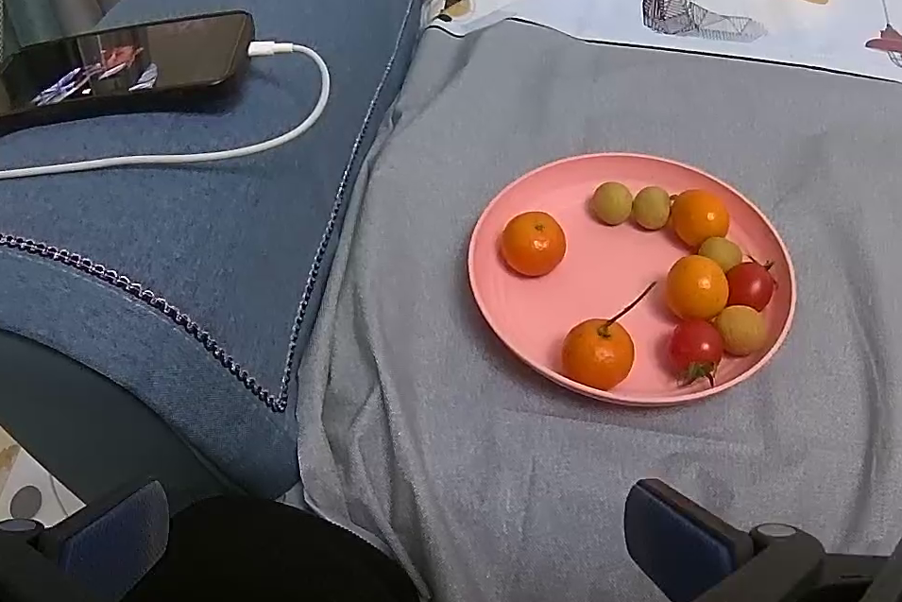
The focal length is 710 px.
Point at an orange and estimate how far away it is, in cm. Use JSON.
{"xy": [532, 243], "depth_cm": 41.2}
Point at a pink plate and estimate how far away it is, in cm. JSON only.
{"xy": [605, 268], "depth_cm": 42.6}
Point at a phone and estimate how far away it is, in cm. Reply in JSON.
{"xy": [170, 63], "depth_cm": 33.8}
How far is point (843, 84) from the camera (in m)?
0.522
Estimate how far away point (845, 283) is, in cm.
39.1
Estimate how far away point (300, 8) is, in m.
0.435
